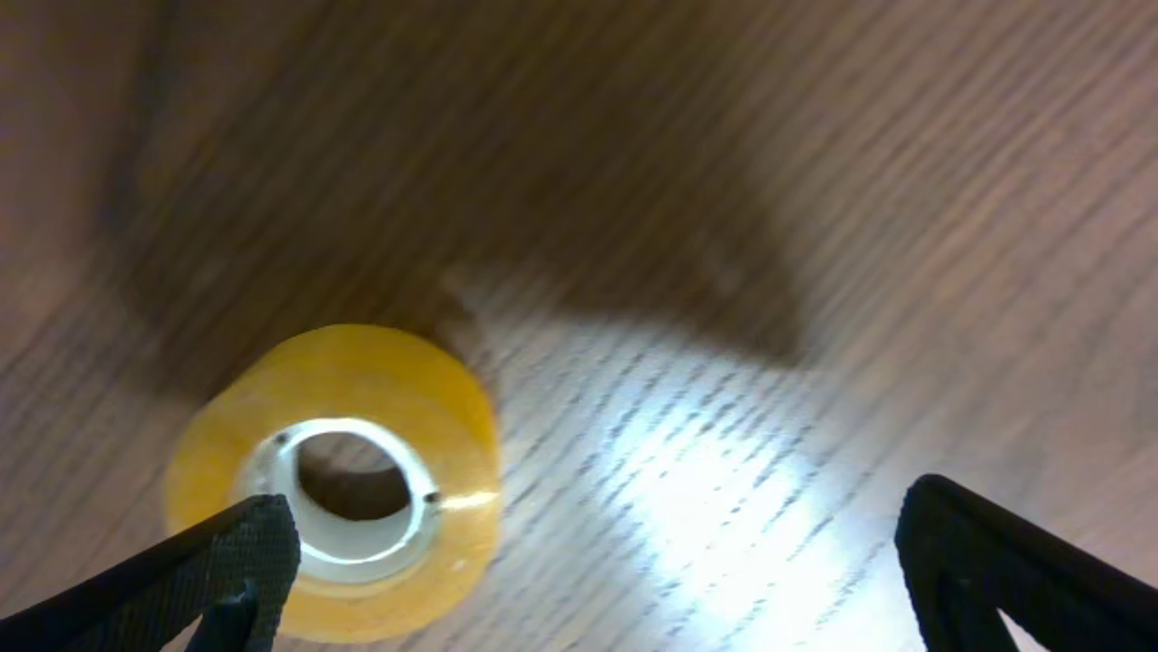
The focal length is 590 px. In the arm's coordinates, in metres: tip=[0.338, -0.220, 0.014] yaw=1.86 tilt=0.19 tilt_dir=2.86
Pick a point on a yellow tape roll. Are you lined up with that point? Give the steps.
Yellow tape roll: pixel (364, 373)
Going straight down, the gripper lands at: (560, 460)
Offset right in the image ≈ -0.033 m
Offset up in the image ≈ 0.025 m
Image right, in the arm's axes = (cos(yaw), sin(yaw)) = (cos(1.86), sin(1.86)) = (-0.285, 0.958)
Image up, in the arm's axes = (-sin(yaw), cos(yaw)) = (-0.958, -0.285)
Move = offset right × image right + offset up × image up = -0.033 × (-0.285, 0.958) + 0.025 × (-0.958, -0.285) = (-0.015, -0.039) m
Goal = tip + move = (0.338, -0.220) + (-0.015, -0.039) = (0.323, -0.259) m
Distance to move = √((-0.015)² + (-0.039)²) = 0.042 m
Lined up (within 0.02 m)? 0.042 ≥ 0.02, so no
